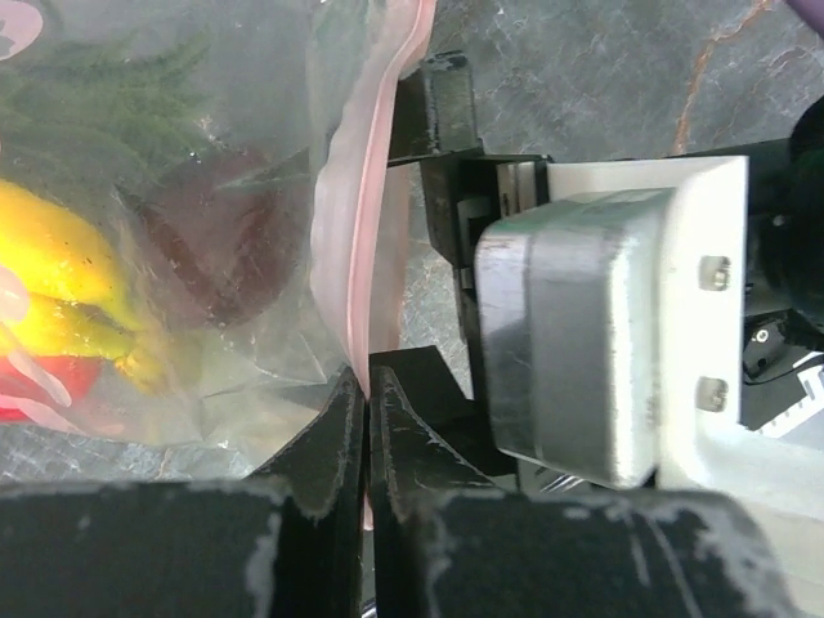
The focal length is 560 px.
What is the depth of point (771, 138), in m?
0.335
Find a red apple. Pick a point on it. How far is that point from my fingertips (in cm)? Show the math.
Where the fingertips would meet: at (368, 380), depth ≈ 14.9 cm
Red apple: at (228, 232), depth ≈ 28.2 cm
Ahead = object depth − fingertip depth = 28.2 − 14.9 = 13.3 cm
Right of the fingertips ≈ -7.3 cm
Down from the fingertips ≈ -5.8 cm
Straight-line distance = √(ahead² + right² + down²) = √(13.3² + (-7.3)² + (-5.8)²) = 16.2 cm
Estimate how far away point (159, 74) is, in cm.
28.2
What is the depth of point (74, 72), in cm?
27.7
